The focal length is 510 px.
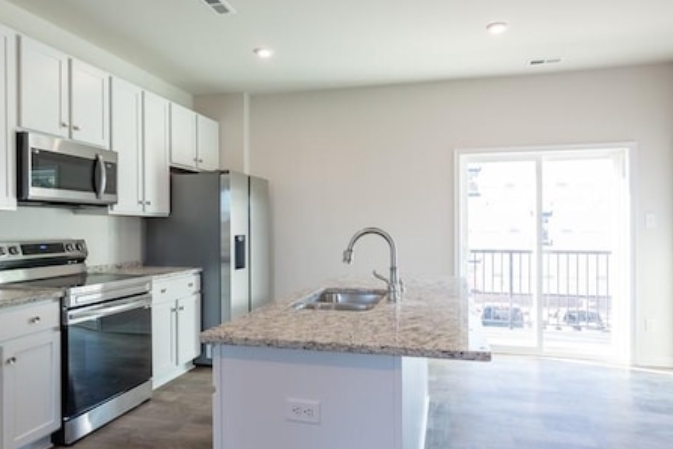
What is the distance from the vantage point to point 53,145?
117 inches

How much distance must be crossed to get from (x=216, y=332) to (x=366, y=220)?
3.58 m

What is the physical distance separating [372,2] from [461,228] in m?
2.46

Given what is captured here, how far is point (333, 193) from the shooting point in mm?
5214

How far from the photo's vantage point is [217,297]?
428cm

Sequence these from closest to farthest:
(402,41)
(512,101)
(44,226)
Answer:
(44,226)
(402,41)
(512,101)

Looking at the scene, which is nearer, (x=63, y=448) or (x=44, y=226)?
(x=63, y=448)

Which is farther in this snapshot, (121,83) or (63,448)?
(121,83)

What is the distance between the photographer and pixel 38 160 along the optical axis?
2851 millimetres

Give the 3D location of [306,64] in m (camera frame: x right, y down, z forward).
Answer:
(-0.27, -1.36, 4.39)

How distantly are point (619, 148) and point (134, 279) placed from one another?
13.9ft

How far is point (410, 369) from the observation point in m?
1.78

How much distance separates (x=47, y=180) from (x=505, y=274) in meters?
4.10

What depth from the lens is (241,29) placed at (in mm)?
3595

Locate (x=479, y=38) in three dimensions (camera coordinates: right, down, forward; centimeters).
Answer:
(103, -136, 390)

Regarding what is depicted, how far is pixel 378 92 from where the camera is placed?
516 centimetres

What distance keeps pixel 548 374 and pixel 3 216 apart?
420 cm

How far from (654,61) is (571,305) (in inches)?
88.0

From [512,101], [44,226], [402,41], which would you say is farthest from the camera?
[512,101]

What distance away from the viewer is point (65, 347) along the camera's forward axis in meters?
2.70

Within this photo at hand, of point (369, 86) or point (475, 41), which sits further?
point (369, 86)

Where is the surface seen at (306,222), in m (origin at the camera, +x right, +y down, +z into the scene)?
(-0.32, -0.02, 5.26)

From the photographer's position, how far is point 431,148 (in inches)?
199
